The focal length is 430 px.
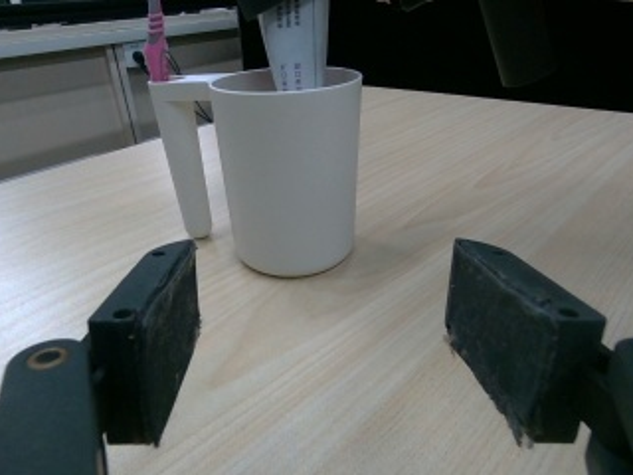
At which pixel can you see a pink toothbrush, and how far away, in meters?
(157,46), 0.214 meters

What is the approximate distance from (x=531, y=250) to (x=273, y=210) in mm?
147

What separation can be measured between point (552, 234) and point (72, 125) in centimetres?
167.8

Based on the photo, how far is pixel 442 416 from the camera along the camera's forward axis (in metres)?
0.156

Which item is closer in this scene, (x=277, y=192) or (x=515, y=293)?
(x=515, y=293)

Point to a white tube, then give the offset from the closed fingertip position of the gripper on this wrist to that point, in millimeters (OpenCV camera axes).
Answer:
(295, 46), offset (-12, -98, 89)

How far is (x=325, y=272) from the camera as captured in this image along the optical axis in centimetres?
23.7

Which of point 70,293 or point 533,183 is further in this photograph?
point 533,183

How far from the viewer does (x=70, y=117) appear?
1.501 m

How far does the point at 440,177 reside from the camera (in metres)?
0.345

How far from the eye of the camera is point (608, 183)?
0.321m

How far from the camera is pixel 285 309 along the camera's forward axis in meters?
0.210

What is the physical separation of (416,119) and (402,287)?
1.050 feet

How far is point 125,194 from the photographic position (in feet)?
1.133

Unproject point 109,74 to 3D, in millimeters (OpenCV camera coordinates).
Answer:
(-764, -603, 1534)

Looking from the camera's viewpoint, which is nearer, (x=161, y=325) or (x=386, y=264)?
(x=161, y=325)

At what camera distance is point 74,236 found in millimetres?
287

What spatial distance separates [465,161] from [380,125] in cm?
13.3

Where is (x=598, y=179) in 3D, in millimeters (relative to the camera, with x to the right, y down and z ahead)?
(207, -43, 328)
